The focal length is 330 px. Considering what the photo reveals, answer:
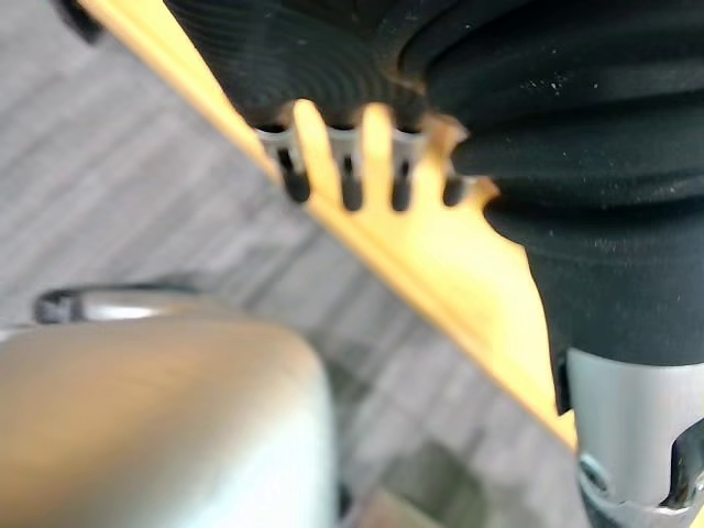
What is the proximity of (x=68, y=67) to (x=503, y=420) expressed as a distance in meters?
0.953

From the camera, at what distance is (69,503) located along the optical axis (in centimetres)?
12.9

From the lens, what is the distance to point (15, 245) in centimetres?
45.3

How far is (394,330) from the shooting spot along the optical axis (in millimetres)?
610

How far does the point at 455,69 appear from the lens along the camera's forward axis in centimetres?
6.0

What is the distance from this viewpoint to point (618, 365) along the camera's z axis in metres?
0.077

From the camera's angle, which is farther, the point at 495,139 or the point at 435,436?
the point at 435,436

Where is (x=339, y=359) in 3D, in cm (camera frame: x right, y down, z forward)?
(-4.1, 15.0, 57.5)

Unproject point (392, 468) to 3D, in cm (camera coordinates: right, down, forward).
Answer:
(5.1, 34.6, 58.8)

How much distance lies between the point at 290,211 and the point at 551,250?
21.13 inches

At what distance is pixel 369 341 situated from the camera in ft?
1.946

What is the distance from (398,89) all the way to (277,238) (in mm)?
501

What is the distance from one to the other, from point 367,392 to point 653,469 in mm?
524

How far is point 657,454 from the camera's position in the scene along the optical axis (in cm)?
8.7

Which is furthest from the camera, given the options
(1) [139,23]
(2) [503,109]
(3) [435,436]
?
(3) [435,436]

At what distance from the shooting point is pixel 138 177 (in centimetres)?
50.5

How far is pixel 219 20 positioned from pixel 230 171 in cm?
53.0

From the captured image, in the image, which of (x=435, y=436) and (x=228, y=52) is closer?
(x=228, y=52)

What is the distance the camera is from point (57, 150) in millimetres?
477

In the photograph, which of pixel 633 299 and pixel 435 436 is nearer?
pixel 633 299

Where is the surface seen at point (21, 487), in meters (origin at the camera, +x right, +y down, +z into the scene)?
(-0.140, 0.089, 0.132)

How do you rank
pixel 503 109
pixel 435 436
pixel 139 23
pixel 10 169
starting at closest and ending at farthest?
pixel 503 109 < pixel 139 23 < pixel 10 169 < pixel 435 436

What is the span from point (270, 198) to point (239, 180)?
55 millimetres
